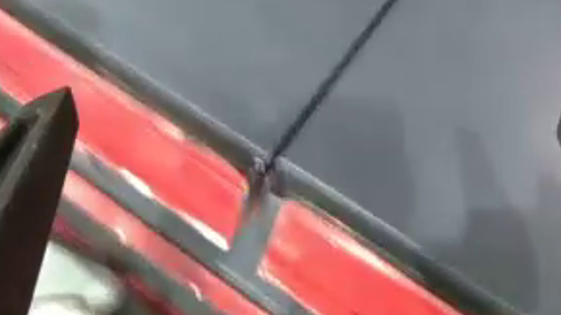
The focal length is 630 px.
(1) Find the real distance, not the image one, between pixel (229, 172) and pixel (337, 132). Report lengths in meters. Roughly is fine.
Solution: ~0.04 m
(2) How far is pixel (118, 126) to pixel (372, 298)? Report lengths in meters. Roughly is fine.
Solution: ~0.12 m
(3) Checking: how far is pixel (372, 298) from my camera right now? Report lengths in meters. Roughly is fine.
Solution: ~0.22 m
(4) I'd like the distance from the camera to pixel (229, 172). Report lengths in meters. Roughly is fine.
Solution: ~0.23 m
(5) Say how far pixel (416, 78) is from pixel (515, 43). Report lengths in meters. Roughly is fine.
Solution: ~0.04 m
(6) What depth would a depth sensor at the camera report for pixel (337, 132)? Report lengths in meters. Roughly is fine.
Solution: ~0.23 m
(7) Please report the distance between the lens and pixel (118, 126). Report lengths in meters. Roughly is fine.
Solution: ~0.25 m
